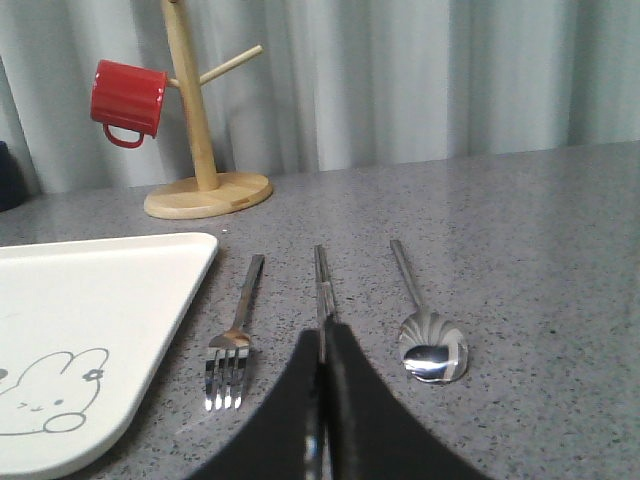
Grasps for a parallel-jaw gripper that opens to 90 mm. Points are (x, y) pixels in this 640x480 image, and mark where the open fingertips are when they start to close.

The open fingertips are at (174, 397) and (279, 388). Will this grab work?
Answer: No

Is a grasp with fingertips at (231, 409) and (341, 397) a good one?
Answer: No

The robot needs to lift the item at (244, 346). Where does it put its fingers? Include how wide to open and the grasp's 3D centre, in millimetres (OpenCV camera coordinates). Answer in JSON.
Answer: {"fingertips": [[192, 369], [270, 362]], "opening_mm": 44, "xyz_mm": [-48, 77, 276]}

